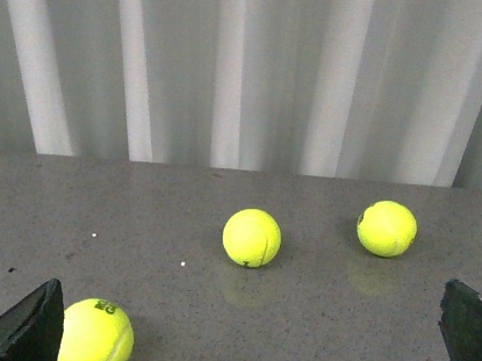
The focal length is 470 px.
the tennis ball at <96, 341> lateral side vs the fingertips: left
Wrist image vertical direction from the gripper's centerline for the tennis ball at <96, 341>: down
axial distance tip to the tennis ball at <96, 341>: 7.5 inches
